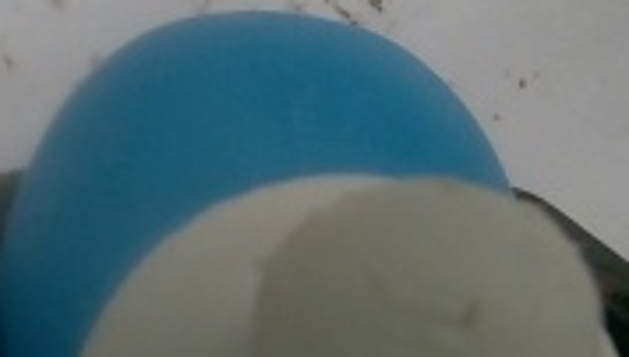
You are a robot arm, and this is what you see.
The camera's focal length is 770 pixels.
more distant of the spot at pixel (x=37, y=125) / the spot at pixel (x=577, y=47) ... The spot at pixel (x=577, y=47)
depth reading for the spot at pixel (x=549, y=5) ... 25.6 cm
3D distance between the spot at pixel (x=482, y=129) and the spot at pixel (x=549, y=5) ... 4.5 cm
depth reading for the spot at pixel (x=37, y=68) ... 22.0 cm
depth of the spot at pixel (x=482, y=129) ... 24.7 cm
